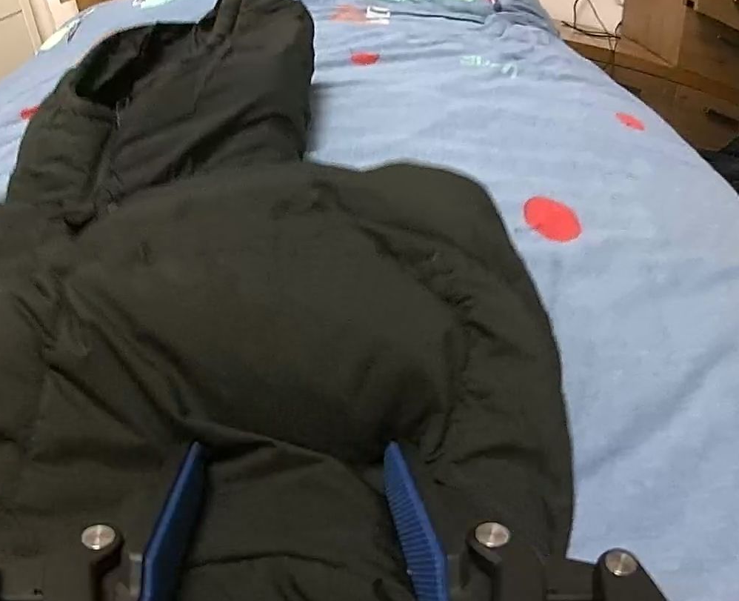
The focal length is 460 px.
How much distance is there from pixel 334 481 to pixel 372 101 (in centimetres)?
41.1

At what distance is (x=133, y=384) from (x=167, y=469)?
0.104 ft

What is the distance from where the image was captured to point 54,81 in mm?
655

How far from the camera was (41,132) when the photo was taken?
0.292 meters

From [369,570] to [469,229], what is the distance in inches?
4.80

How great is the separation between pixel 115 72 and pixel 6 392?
409 mm

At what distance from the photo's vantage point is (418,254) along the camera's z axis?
0.491 feet

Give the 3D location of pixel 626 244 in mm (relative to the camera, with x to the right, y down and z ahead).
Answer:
(181, -41, 281)

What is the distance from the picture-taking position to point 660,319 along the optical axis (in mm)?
231

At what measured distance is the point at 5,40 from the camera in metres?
1.083

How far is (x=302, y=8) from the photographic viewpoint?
0.387 metres

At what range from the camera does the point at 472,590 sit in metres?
0.065

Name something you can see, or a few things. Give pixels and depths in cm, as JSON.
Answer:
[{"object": "bed", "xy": [671, 313], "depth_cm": 23.5}]

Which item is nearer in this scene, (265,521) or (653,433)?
(265,521)

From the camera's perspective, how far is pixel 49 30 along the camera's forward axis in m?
1.293

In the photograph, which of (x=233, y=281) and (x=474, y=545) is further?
(x=233, y=281)

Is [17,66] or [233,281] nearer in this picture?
[233,281]

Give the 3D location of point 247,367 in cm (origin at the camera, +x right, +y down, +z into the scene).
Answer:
(-3.0, 1.7, 11.1)
